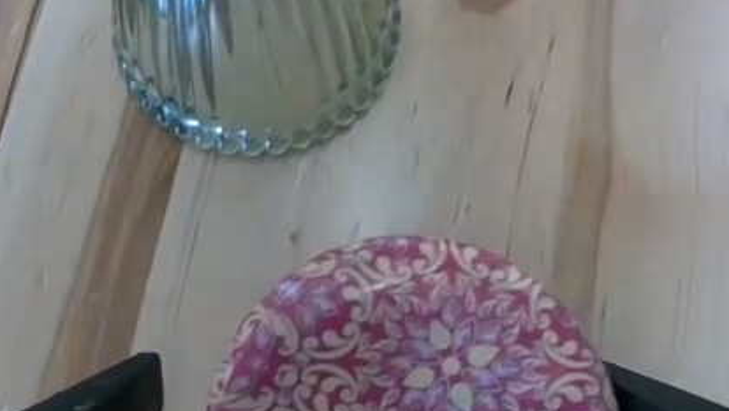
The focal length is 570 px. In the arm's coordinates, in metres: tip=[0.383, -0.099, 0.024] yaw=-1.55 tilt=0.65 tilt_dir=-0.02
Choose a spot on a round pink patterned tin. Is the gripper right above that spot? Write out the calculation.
Round pink patterned tin: at (412, 408)
Going straight down, the gripper lands at: (363, 392)
Offset right in the image ≈ 0.005 m
Offset up in the image ≈ -0.005 m
Image right, in the arm's axes = (cos(yaw), sin(yaw)) = (cos(-1.55), sin(-1.55)) = (0.021, -1.000)
Image up, in the arm's axes = (-sin(yaw), cos(yaw)) = (1.000, 0.021)
Move = offset right × image right + offset up × image up = 0.005 × (0.021, -1.000) + (-0.005) × (1.000, 0.021) = (-0.005, -0.005) m
New position = tip + move = (0.383, -0.099) + (-0.005, -0.005) = (0.378, -0.104) m
Distance to move = √((-0.005)² + (-0.005)²) = 0.007 m
Lined up (within 0.02 m)? 0.007 < 0.02, so yes
